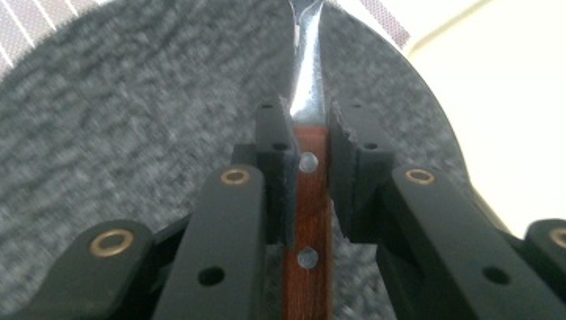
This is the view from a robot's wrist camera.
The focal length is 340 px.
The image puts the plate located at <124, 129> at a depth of 15 centimeters.
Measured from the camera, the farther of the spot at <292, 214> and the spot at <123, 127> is the spot at <123, 127>.
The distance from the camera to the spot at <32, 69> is 14 centimeters.
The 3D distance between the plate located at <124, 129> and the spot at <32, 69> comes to 4 centimeters.
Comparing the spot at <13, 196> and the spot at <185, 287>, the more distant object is the spot at <13, 196>.
